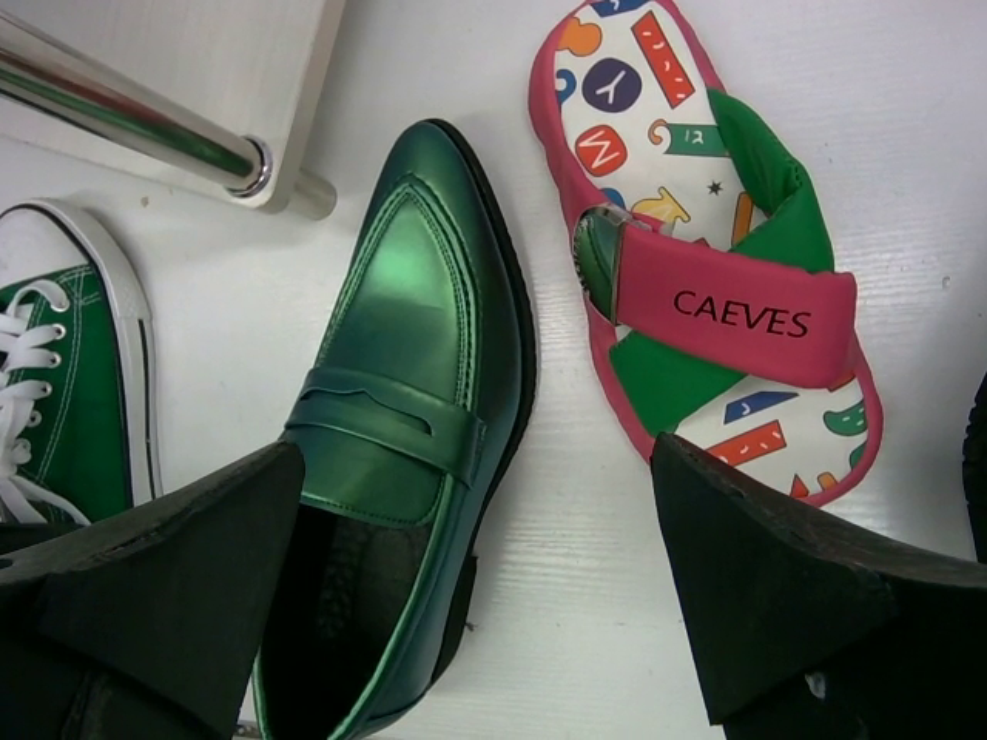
If a reach ended at the sneaker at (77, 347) instead of the flip-flop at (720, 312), which way must the arm go to fix it, left or right? right
After turning this image 90 degrees to the right, is the flip-flop in the top or bottom half? bottom
If a portrait-mode effect kept the foreground crisp and blurred the background, which of the flip-flop or the sneaker would end up blurrier? the sneaker
Starting at the camera, which would the arm touch after the shorter straight move, the flip-flop or the sneaker? the flip-flop
If the glossy dark green loafer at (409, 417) slides right in the image, does the sideways gap between it and the sneaker get smaller? no
